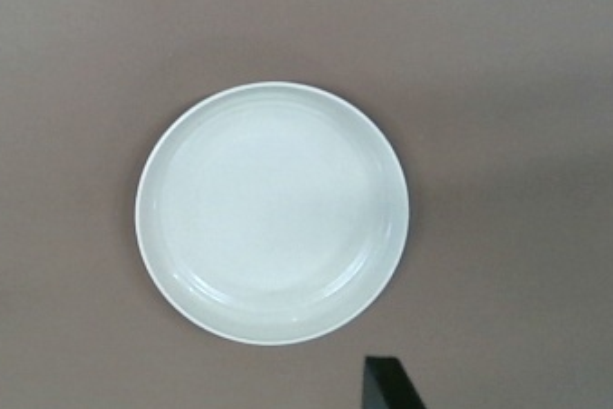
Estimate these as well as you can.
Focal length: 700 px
**How far ahead of your fingertips is the beige plate at (x=272, y=212), counting only the way the gripper faces? (in millimeters)**
Roughly 361 millimetres ahead of the tips.

**Estimate how far the beige plate at (x=272, y=212) sits to the left or right of the gripper tips. (in millimeters)**
Close to 62 millimetres to the right.

